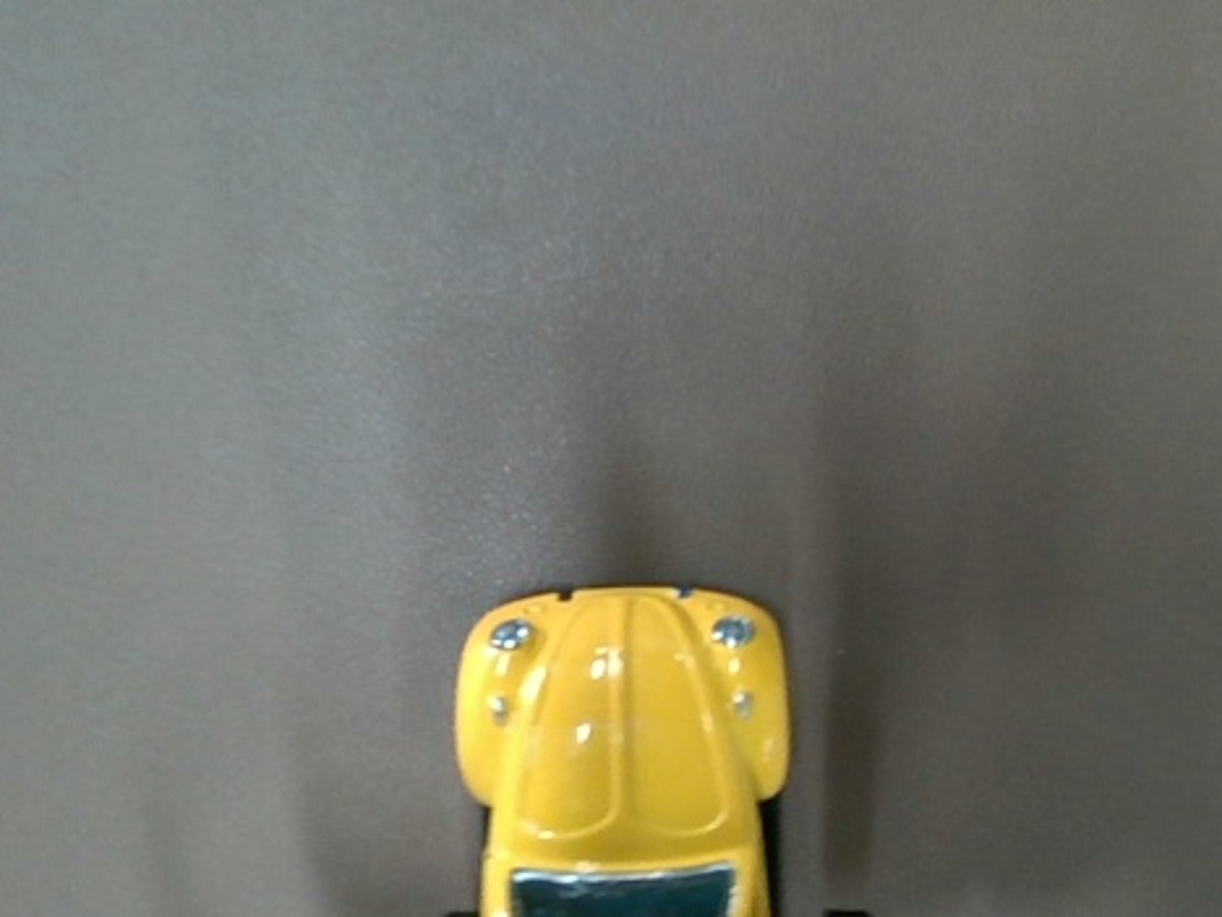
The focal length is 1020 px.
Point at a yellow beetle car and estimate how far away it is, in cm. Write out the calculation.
Pixel: (622, 711)
Opposite edges: (481, 890), (768, 890)
Span in the image = 768 − 481 = 287 px
Physical span ≈ 3.8 cm
Depth = focal length × physical span ÷ span in the image = 1020 × 3.8 ÷ 287 = 13.5 cm
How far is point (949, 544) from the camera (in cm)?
15.7
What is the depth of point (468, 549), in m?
0.154
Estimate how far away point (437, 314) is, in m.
0.149
